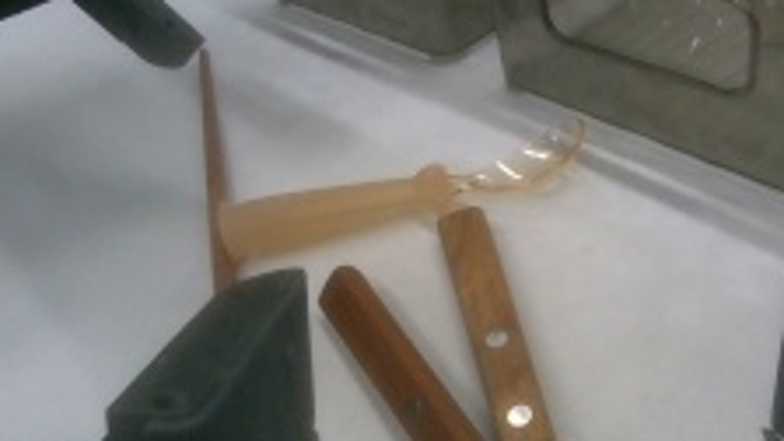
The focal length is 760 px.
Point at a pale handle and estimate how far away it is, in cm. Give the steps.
Position in the image: (281, 222)
Endpoints: (223, 235), (453, 189)
Apparent span = sqrt((453 - 223)^2 + (235 - 189)^2) = 235 px
Physical span ≈ 8.1 cm
Distance = focal length * physical span / apparent span = 760 * 8.1 / 235 = 26.2 cm
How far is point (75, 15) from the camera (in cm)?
45.3
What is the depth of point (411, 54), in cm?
35.2
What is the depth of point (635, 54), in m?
0.252
